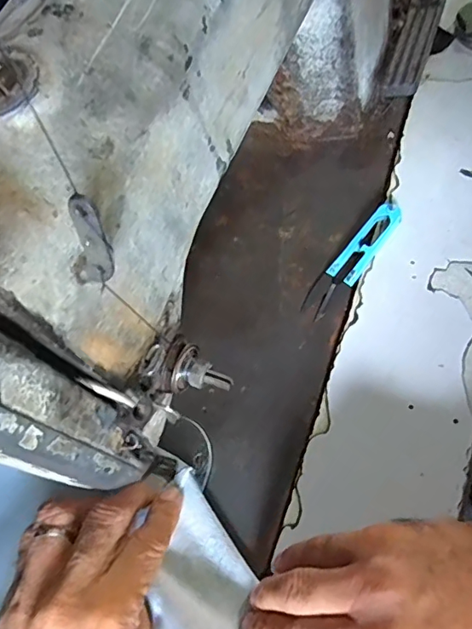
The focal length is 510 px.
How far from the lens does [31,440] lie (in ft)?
0.47

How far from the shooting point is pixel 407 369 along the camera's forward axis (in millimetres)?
324

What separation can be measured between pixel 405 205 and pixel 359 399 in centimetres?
15.1

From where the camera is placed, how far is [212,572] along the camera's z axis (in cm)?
28.8

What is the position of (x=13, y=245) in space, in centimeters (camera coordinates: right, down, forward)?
(-5.1, -1.5, 12.4)

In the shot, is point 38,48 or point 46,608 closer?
point 38,48

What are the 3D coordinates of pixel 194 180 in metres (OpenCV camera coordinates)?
(-0.014, -0.049, 0.194)

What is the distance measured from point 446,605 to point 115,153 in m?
0.22

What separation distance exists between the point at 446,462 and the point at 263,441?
0.12m

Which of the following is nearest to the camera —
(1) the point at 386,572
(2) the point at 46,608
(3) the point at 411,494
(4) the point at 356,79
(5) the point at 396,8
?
(1) the point at 386,572

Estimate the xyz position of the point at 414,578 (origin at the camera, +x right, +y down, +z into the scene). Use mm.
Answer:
(78, 116, 209)

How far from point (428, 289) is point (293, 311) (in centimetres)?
9.6

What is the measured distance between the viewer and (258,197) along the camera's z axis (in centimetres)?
41.2

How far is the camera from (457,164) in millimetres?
384

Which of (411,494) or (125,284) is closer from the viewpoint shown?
(125,284)

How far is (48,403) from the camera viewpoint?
14.7 centimetres

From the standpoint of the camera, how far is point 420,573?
0.691 feet

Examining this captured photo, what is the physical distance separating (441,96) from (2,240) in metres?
0.39

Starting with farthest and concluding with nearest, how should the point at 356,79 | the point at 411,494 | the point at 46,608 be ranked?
the point at 356,79, the point at 411,494, the point at 46,608

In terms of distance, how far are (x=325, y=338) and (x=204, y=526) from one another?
5.68 inches

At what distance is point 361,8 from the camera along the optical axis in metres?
0.33

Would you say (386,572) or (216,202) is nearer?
(386,572)

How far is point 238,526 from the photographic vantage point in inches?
11.92
